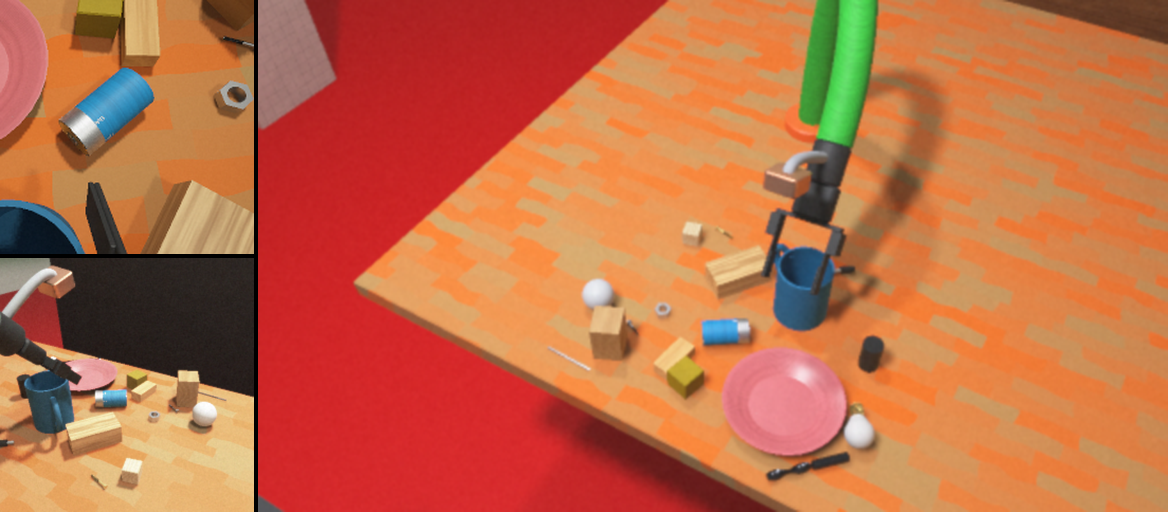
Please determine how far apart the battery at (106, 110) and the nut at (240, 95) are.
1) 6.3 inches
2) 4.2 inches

2

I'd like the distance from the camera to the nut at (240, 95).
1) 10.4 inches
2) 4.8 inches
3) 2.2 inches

1

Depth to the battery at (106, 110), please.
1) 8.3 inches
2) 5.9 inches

1

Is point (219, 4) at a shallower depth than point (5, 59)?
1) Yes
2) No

2

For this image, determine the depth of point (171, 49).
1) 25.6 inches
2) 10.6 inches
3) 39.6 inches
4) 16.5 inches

2

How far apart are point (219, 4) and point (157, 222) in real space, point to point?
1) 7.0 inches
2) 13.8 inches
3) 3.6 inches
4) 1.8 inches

1

